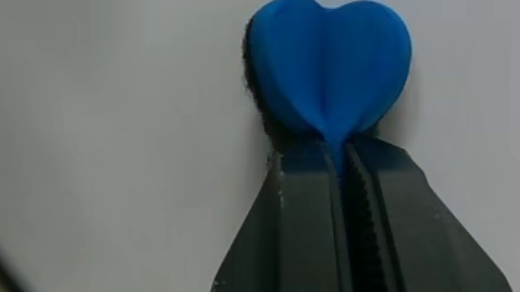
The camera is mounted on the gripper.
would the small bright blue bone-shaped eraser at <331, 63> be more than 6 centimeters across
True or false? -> false
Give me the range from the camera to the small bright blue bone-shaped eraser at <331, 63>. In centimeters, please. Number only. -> 9.9
